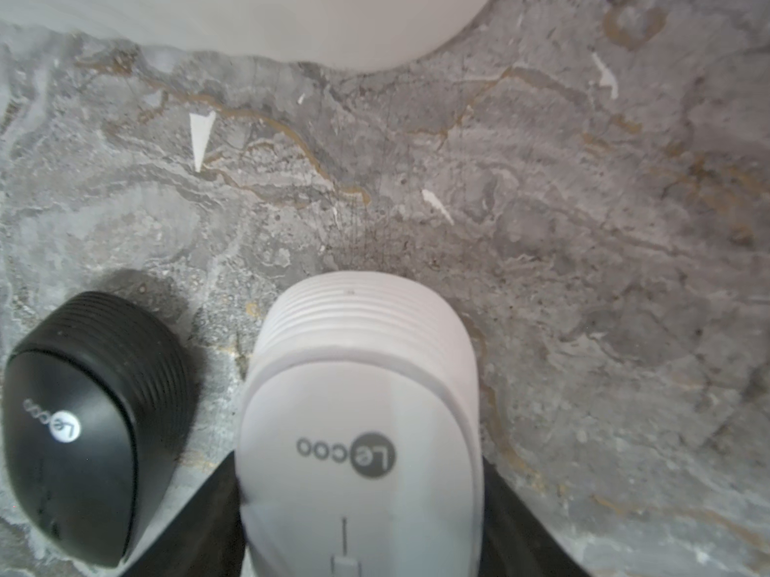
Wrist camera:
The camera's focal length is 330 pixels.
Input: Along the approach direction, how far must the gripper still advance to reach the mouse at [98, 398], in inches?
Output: 0.4
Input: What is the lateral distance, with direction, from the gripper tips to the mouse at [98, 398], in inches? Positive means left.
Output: +3.0
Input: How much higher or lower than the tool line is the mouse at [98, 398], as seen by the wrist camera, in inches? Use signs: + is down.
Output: -0.6
